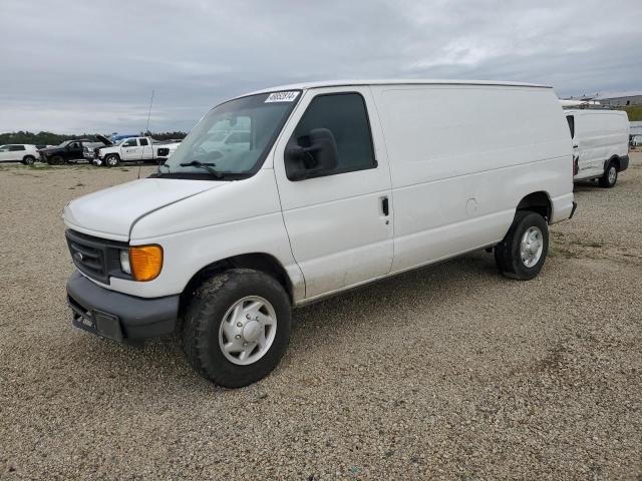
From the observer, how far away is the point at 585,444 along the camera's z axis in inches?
107

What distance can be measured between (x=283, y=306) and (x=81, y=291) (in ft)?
4.64

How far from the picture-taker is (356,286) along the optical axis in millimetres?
4031

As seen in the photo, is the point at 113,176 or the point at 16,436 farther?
the point at 113,176

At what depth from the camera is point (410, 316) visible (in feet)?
15.2

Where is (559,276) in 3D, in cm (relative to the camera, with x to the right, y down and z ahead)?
(272, 41, 561)

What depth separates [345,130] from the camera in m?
3.83

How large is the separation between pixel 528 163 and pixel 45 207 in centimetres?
1119

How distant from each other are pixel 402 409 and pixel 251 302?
1.23 metres

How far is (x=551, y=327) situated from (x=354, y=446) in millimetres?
2371

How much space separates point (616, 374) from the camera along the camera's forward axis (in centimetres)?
345

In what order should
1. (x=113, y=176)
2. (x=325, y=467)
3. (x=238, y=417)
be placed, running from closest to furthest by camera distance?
(x=325, y=467)
(x=238, y=417)
(x=113, y=176)

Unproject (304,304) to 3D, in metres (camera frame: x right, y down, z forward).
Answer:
(-0.13, 0.49, 3.79)

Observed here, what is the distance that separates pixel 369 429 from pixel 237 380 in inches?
39.1

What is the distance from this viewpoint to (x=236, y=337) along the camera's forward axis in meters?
3.36

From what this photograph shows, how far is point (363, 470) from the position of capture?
8.56 ft

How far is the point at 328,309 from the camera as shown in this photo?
4.86 meters

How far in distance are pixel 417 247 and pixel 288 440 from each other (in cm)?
208

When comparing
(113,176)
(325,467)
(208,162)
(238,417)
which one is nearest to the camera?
(325,467)

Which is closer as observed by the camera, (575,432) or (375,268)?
(575,432)

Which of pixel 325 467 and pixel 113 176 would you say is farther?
pixel 113 176

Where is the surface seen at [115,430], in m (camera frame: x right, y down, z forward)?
(-1.28, 1.18, 3.06)

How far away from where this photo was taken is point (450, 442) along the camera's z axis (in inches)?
110
